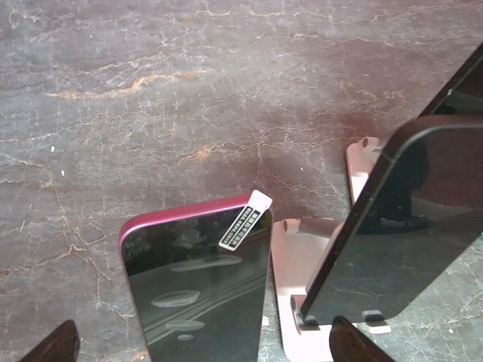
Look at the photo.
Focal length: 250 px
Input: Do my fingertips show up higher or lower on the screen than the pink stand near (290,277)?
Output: Lower.
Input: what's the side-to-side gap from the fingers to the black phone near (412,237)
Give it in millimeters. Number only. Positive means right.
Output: +104
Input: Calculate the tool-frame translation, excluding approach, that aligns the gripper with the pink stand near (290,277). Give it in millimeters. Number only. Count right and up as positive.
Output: [+80, -82]
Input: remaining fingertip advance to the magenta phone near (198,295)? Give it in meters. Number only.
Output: 0.033
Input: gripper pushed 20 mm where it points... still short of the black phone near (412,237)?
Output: Yes.
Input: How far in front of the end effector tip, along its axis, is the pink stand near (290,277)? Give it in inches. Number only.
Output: 4.3
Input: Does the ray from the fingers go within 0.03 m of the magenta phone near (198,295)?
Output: Yes.
